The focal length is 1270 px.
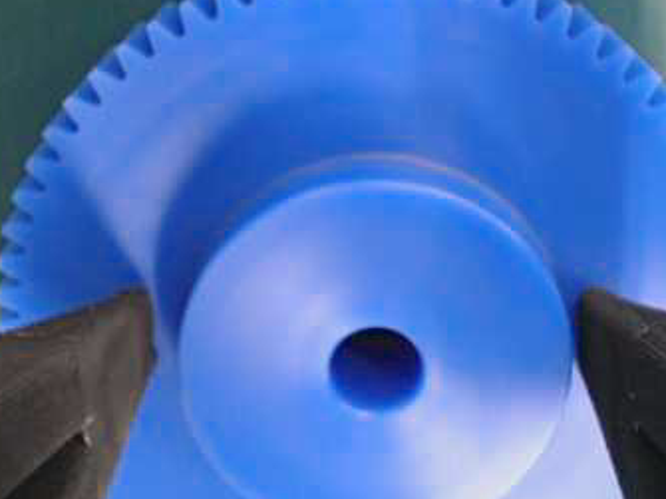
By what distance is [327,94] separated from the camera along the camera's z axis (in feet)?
0.547

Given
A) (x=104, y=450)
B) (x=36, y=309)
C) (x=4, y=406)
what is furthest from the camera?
(x=36, y=309)

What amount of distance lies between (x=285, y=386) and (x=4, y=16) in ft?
0.216

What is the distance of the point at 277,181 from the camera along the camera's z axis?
0.552 feet

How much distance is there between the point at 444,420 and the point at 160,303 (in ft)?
0.138

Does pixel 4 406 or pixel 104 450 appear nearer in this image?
pixel 4 406

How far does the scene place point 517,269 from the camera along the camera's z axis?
162mm

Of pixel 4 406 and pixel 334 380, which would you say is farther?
pixel 334 380

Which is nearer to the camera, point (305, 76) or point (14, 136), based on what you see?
point (305, 76)

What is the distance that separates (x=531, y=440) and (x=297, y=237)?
4.2 cm

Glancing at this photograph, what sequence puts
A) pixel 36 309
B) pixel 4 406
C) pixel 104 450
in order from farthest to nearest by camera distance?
1. pixel 36 309
2. pixel 104 450
3. pixel 4 406

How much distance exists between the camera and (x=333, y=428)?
0.556 feet

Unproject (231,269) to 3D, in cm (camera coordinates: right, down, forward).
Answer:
(-1.3, 0.3, 16.4)

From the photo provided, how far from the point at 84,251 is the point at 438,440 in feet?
0.179

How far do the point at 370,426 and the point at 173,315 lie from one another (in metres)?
0.031

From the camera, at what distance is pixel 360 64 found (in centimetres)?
16.5

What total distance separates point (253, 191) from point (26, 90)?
0.129ft

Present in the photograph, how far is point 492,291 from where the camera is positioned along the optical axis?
163mm

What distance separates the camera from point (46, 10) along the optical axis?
0.590ft

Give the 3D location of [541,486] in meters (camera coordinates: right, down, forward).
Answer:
(0.030, 0.034, 0.179)

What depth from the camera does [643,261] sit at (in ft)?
0.563

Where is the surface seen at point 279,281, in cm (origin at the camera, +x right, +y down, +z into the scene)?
(-0.7, 0.4, 16.4)

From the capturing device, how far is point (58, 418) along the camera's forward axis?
141mm
